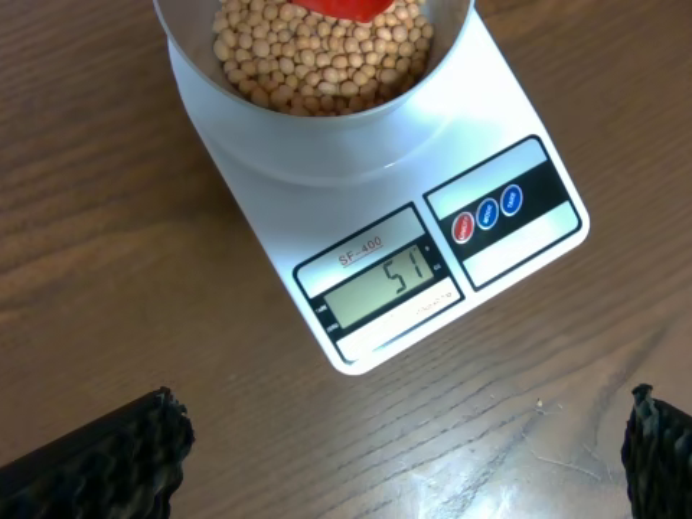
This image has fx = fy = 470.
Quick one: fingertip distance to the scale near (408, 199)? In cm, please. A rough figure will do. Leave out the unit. 15
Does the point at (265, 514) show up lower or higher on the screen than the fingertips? lower
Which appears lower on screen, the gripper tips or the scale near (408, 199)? the gripper tips
